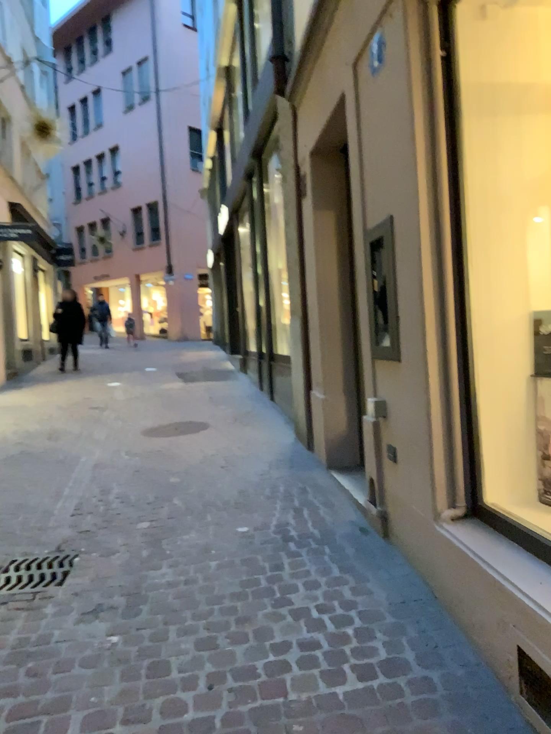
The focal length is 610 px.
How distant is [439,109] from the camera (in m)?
2.38

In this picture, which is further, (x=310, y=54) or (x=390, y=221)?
(x=310, y=54)

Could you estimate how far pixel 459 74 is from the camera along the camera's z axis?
2387mm

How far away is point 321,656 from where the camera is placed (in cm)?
216

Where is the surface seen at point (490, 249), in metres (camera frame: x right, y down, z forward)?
(0.85, -0.43, 2.40)

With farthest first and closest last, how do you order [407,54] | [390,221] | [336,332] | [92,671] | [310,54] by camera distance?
[336,332] → [310,54] → [390,221] → [407,54] → [92,671]

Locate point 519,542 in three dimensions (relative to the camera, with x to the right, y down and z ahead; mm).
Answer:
(820, 612, 2045)

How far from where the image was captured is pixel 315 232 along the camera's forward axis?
452cm

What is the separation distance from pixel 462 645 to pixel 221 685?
2.78 feet

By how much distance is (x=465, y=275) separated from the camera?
2432 mm

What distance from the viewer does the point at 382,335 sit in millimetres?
2875

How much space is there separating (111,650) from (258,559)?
0.88 meters

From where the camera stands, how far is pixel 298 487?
406 cm

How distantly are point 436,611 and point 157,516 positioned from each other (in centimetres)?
191

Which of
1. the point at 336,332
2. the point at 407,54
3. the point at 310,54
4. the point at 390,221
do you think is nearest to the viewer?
the point at 407,54

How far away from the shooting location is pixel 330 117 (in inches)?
147

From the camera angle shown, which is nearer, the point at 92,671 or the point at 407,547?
the point at 92,671

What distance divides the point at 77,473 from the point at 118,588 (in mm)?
2124

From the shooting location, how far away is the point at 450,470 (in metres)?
2.44

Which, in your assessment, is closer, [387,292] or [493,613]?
[493,613]

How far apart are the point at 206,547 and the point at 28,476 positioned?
217 centimetres

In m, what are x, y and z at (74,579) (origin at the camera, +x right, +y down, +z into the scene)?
(-0.96, 1.06, 2.93)

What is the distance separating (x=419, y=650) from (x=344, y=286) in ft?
8.60
